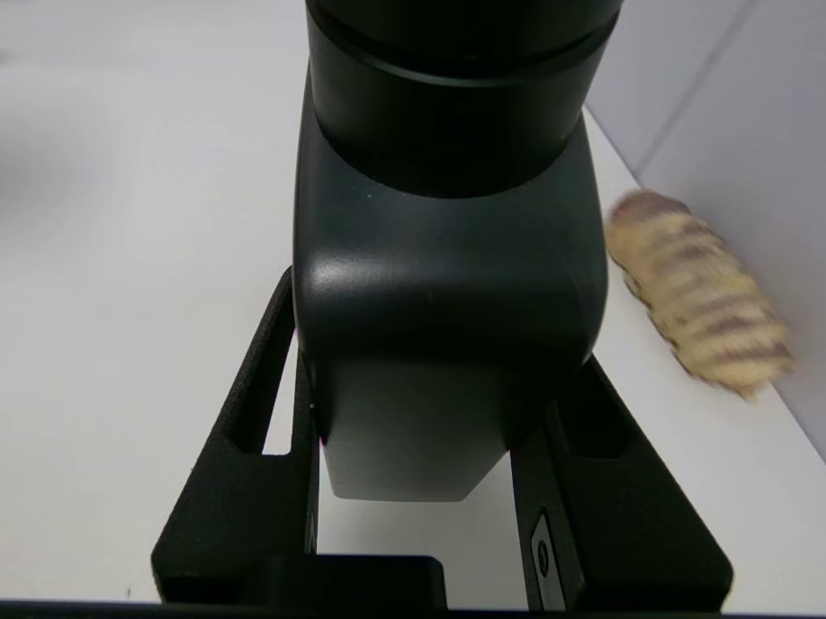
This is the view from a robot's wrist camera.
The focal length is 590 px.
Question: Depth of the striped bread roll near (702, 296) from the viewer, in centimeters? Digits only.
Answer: 37.5

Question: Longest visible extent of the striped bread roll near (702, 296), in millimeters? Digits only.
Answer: 162

